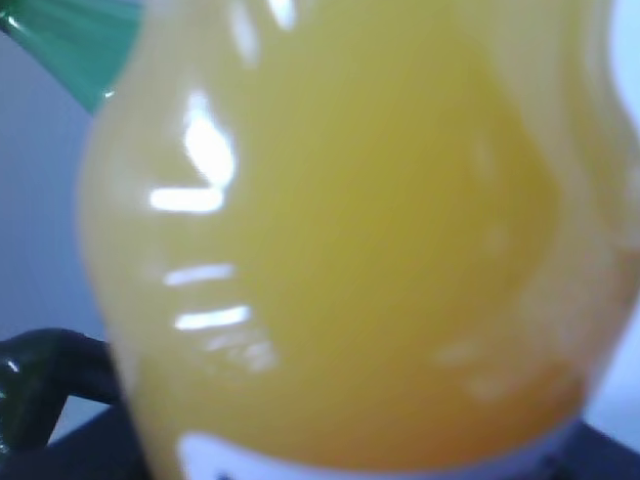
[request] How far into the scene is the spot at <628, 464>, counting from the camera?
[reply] 66 millimeters
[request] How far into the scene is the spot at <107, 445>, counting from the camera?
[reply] 71 millimeters
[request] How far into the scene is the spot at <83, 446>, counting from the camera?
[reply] 71 millimeters
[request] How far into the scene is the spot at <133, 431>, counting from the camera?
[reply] 75 millimeters
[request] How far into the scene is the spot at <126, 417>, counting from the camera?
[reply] 80 millimeters
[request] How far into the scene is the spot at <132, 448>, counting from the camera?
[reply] 70 millimeters
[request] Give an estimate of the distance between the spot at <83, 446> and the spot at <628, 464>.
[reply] 73 millimeters
